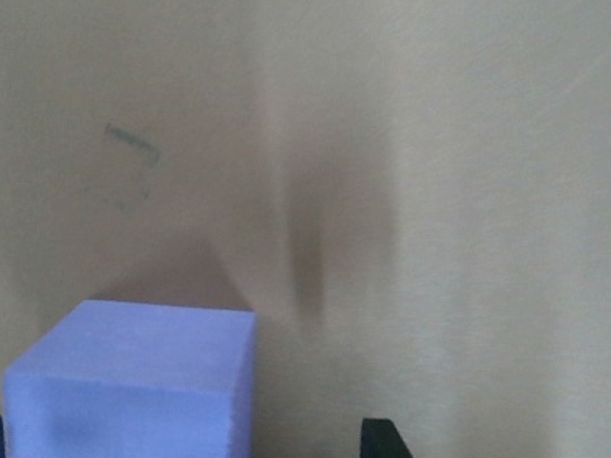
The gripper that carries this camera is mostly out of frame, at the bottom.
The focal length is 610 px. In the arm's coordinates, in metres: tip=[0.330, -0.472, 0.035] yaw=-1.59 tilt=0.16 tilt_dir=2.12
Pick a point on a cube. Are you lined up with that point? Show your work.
Cube: at (127, 405)
Where the gripper would land: (182, 452)
Gap right in the image ≈ -0.010 m
Gap up in the image ≈ 0.022 m
Image right, in the arm's axes = (cos(yaw), sin(yaw)) = (cos(-1.59), sin(-1.59)) = (-0.019, -1.000)
Image up, in the arm's axes = (-sin(yaw), cos(yaw)) = (1.000, -0.019)
Move = gap right · image right + gap up · image up = -0.010 · (-0.019, -1.000) + 0.022 · (1.000, -0.019) = (0.022, 0.010) m
New position = tip + move = (0.330, -0.472) + (0.022, 0.010) = (0.352, -0.462) m
Distance to move = √(0.022² + 0.010²) = 0.024 m
Lined up (within 0.02 m)? 0.024 ≥ 0.02, so no
